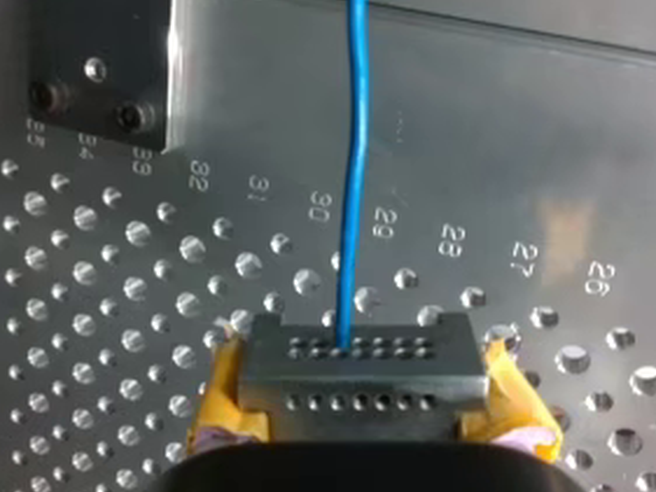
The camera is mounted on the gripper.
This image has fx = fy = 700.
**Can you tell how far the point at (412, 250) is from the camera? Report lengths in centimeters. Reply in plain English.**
About 20.0 cm from the camera.

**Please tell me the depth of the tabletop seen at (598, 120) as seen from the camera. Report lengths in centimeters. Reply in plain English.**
17.2 cm from the camera.

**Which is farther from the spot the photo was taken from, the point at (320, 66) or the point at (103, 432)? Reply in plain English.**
The point at (103, 432) is more distant.

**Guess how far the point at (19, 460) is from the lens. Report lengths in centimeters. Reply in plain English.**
About 28.7 cm from the camera.

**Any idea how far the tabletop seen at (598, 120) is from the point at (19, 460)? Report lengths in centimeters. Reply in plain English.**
About 25.2 cm, straight-line.

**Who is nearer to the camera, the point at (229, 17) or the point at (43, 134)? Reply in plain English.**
The nearer one is the point at (229, 17).

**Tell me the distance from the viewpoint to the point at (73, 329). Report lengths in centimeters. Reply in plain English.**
25.5 cm or so.

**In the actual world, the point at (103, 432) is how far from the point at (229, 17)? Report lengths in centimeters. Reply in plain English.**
They're about 16.0 cm apart.

